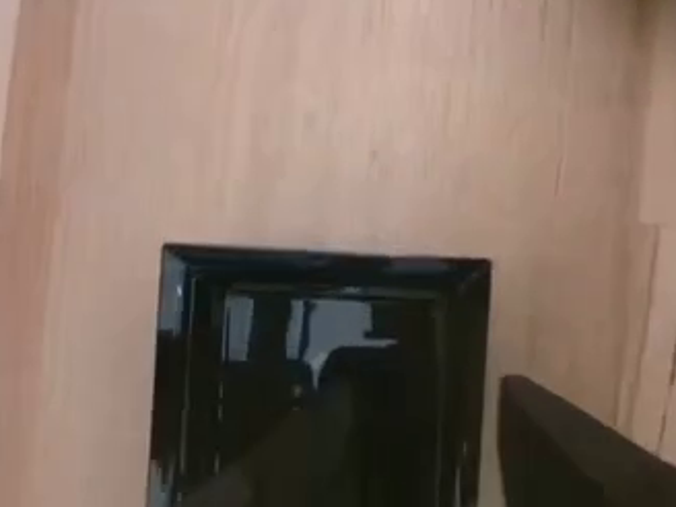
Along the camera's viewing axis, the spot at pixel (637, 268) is 129 mm out.
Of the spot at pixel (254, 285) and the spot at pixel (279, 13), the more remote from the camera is the spot at pixel (279, 13).
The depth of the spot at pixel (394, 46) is 141 mm.
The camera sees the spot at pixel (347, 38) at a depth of 142 mm.
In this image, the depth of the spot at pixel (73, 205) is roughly 149 mm.
